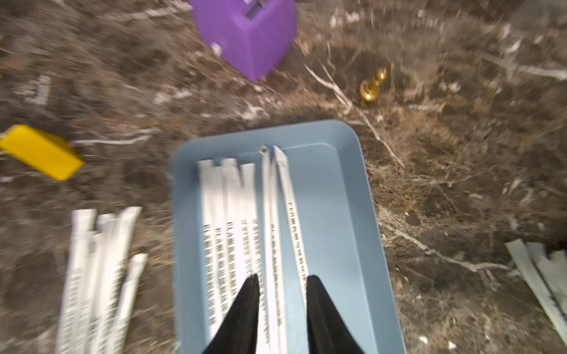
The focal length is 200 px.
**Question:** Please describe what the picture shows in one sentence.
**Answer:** A black gripper with its two fingers apart is positioned over a blue-grey tray holding slender white sticks on a brown marbled surface, with more white sticks on either side and purple, yellow and gold-coloured objects nearby.

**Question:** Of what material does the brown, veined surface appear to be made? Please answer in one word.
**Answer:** Marble

**Question:** What's the camera depth reading for the purple metronome located at [248, 33]? Tell me briefly.
**Answer:** It's about 20 centimeters away.

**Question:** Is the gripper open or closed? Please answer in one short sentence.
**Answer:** The gripper is open.

